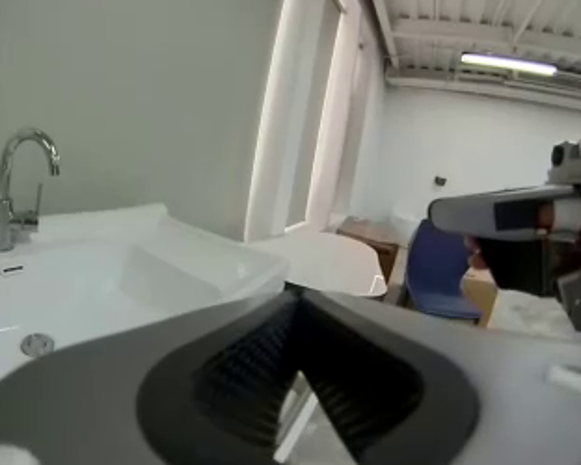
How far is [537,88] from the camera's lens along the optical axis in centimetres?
284.5

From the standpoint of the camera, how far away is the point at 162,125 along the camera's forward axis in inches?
37.05

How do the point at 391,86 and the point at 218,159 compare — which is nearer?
the point at 218,159

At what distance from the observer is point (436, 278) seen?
161.7 centimetres

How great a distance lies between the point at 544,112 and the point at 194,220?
5002 millimetres

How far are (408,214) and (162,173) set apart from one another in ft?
13.02

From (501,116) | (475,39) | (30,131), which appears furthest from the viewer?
(501,116)

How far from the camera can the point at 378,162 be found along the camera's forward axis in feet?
13.80

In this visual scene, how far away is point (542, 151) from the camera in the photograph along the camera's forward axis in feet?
10.81

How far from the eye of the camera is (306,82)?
5.091 feet

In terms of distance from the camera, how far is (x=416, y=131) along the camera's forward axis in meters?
3.89

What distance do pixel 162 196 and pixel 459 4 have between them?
3.25 metres

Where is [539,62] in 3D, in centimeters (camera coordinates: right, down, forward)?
(279.4, -169.4, 208.1)

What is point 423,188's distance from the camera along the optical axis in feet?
13.32

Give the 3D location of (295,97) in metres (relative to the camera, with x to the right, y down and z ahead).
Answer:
(0.028, -0.780, 1.494)

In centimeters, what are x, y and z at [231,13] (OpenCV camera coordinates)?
(-27.9, -98.7, 101.1)

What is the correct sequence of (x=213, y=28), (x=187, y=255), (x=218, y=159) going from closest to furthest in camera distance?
(x=187, y=255) < (x=213, y=28) < (x=218, y=159)

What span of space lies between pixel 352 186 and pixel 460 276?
1.97 m

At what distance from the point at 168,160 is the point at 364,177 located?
3.15 metres

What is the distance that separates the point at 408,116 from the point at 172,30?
3.98 m

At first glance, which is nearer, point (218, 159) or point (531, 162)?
point (218, 159)

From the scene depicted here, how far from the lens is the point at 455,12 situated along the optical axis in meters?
2.13

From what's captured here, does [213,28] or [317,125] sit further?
[317,125]
